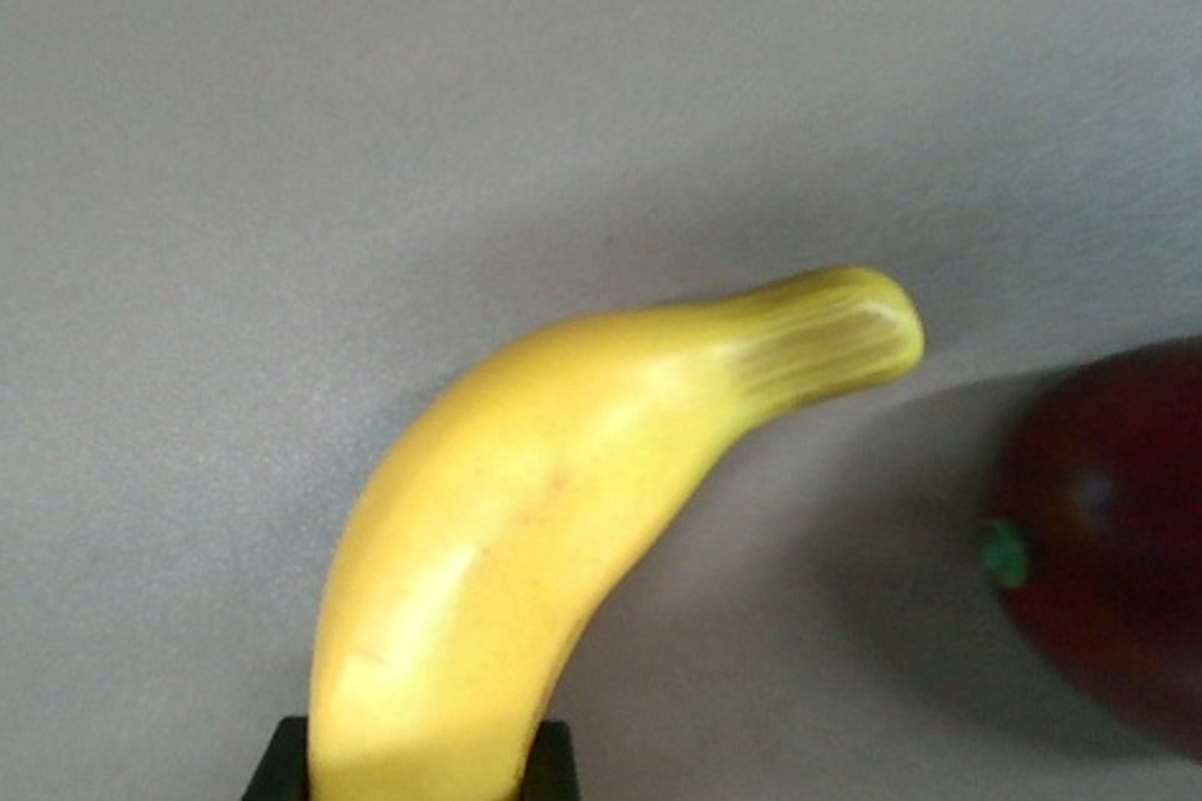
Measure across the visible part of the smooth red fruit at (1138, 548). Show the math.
Actual size: about 5.0 cm
Edge pixels: (1138, 350), (1138, 728)
Size in the image = 728 - 350 = 378 px
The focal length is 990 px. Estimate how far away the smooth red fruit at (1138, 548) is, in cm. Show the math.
Distance from the camera = focal length * actual size / size in the image = 990 * 5.0 / 378 = 13.1 cm
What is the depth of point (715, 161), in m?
0.167
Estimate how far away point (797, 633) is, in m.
0.171
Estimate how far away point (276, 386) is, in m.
0.184
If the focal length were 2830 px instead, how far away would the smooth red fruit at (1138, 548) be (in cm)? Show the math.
Distance from the camera = focal length * actual size / size in the image = 2830 * 5.0 / 378 = 37.4 cm
